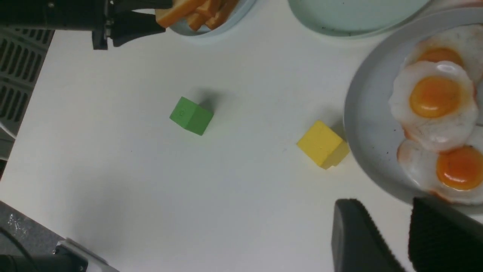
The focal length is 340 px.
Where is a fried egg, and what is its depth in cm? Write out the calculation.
Location: (433, 106)
Edge pixels: (427, 61), (439, 151)
Size in the image = √((439 - 427)² + (151 - 61)²) = 91 px
Physical size ≈ 8.6 cm
Depth = focal length × physical size / size in the image = 340 × 8.6 / 91 = 32.1 cm
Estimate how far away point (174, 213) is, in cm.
46.5
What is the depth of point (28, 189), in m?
0.68
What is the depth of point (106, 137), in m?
0.59
